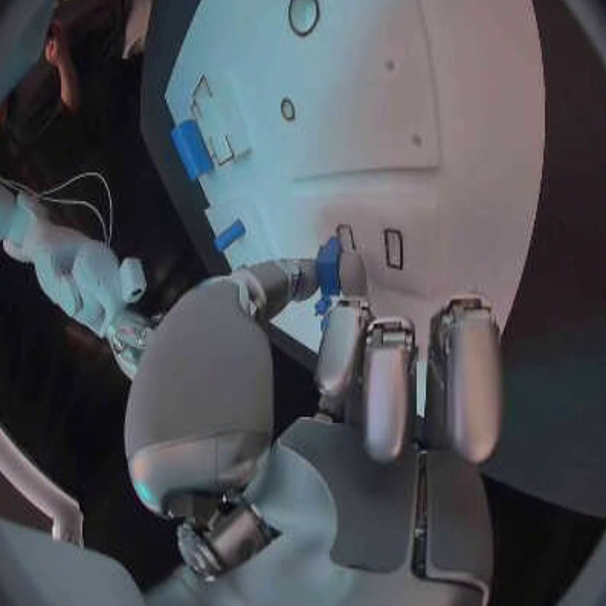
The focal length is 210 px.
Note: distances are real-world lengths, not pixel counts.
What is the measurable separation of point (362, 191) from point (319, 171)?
1.20 inches

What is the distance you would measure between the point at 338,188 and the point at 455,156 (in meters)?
0.075

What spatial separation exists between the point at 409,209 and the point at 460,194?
0.029 meters

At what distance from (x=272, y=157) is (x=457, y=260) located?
14.6cm

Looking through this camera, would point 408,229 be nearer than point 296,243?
Yes

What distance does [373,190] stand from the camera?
0.368ft

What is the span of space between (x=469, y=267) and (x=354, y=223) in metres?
0.076

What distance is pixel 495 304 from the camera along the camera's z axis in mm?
94

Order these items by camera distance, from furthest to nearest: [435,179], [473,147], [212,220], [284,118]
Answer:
1. [212,220]
2. [284,118]
3. [435,179]
4. [473,147]

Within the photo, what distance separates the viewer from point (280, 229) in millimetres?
203

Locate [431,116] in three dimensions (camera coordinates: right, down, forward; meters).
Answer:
(0.056, -0.065, 0.066)

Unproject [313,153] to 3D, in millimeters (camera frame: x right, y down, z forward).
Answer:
(7, -77, 121)

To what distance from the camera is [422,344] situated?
15.7cm

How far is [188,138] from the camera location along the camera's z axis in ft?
0.649

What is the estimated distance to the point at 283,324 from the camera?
388 mm

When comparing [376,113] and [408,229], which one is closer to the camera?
[376,113]

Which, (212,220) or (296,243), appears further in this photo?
(212,220)

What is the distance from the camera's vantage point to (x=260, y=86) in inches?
4.52

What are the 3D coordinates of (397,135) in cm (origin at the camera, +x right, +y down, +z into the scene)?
(4.5, -6.4, 8.1)

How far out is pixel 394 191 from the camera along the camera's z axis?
0.103 meters

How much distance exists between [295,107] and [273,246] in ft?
0.435

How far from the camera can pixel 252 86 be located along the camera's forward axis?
0.119m

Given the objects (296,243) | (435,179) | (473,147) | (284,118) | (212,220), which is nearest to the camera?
(473,147)
